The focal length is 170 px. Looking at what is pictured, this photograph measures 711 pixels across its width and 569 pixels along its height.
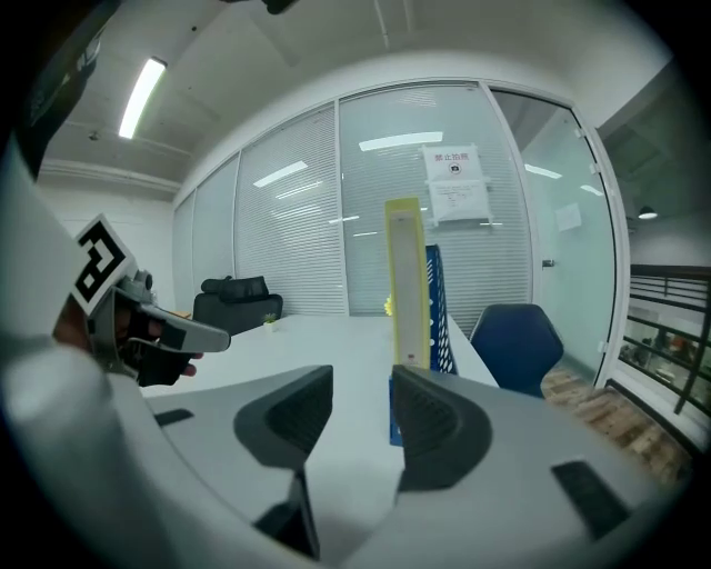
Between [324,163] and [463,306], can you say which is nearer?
[463,306]

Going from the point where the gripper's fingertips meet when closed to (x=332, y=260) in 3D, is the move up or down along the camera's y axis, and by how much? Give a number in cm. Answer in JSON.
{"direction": "up", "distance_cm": 19.6}

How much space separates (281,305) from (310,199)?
737 mm

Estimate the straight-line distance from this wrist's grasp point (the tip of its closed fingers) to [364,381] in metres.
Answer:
0.32

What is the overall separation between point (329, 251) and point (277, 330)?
0.55m

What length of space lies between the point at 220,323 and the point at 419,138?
5.783 feet

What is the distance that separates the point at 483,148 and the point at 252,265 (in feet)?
5.95

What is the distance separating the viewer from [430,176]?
79.0cm

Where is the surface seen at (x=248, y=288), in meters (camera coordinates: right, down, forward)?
(-0.796, 0.031, 1.055)

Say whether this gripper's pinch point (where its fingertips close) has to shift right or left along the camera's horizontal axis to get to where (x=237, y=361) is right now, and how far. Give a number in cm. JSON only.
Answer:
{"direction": "left", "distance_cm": 40.5}

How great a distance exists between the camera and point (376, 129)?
857mm

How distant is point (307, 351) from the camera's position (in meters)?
0.55

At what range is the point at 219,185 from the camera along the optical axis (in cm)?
137.2

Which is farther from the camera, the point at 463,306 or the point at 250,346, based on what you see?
the point at 463,306

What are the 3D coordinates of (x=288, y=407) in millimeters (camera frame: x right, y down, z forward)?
(-31, 53, 59)

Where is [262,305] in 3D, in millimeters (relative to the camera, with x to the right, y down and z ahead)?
(-665, 143, 1036)

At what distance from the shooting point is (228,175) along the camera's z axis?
1.31 m

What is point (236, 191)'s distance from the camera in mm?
1263

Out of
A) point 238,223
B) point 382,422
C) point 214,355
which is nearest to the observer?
point 382,422

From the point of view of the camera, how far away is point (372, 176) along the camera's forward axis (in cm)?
89.9

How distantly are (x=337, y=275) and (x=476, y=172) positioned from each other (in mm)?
996

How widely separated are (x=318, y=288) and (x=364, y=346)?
23.50 inches

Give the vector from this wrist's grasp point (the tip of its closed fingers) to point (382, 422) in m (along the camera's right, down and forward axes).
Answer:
(0.045, 0.188, 0.134)

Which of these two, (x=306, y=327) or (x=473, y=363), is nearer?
(x=473, y=363)

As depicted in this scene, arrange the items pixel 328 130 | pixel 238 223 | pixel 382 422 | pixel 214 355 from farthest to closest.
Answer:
1. pixel 238 223
2. pixel 328 130
3. pixel 214 355
4. pixel 382 422

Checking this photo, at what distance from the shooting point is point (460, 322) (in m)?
0.82

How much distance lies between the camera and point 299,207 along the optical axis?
1.06 m
